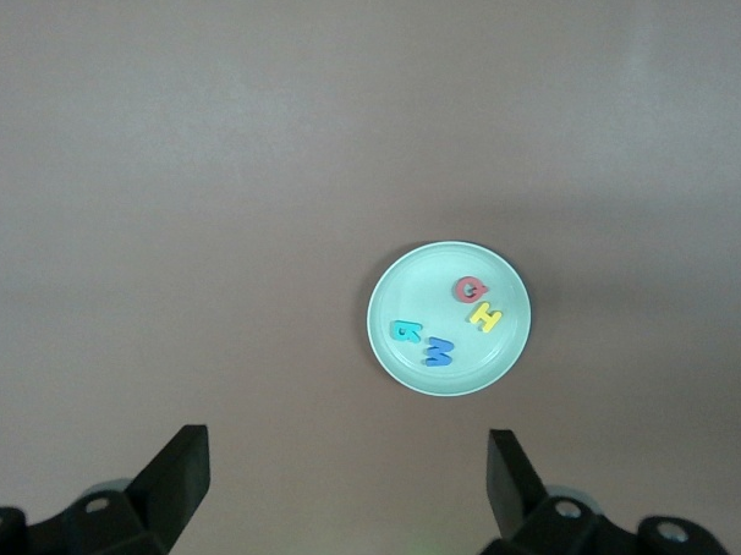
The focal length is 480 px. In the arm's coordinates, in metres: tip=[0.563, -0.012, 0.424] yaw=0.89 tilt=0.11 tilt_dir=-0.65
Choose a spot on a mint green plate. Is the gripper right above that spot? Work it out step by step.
Mint green plate: pixel (420, 302)
Going straight down, the gripper lands at: (369, 257)
Gap right in the picture: about 0.061 m
Gap up in the picture: about -0.058 m
Picture right, in the arm's axes = (cos(yaw), sin(yaw)) = (cos(0.89), sin(0.89)) = (0.629, 0.777)
Picture up, in the arm's axes = (-sin(yaw), cos(yaw)) = (-0.777, 0.629)
Move = gap right * picture right + gap up * picture up = 0.061 * (0.629, 0.777) + (-0.058) * (-0.777, 0.629) = (0.083, 0.011) m
Target = tip + move = (0.563, -0.012) + (0.083, 0.011) = (0.646, -0.001) m
Length of the move = sqrt(0.083^2 + 0.011^2) = 0.084 m
Lined up (within 0.02 m)? 0.084 >= 0.02, so no
